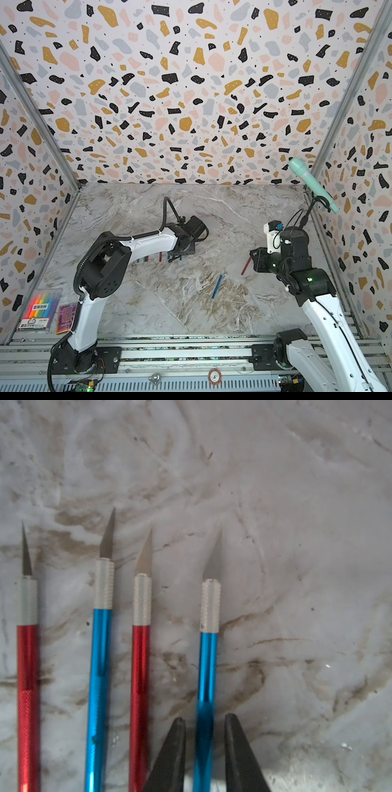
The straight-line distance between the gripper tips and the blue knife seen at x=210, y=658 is 2.9 cm.
